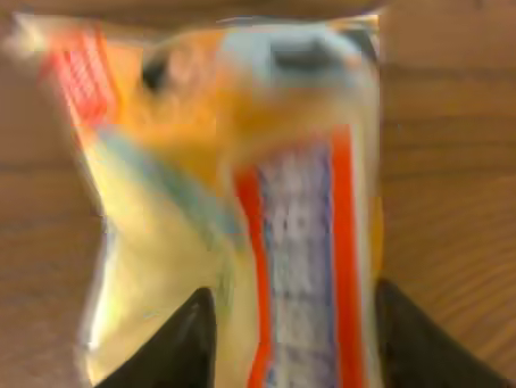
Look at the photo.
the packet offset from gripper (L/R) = 2.6 cm to the left
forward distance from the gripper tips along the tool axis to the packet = 8.2 cm
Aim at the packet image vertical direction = Up
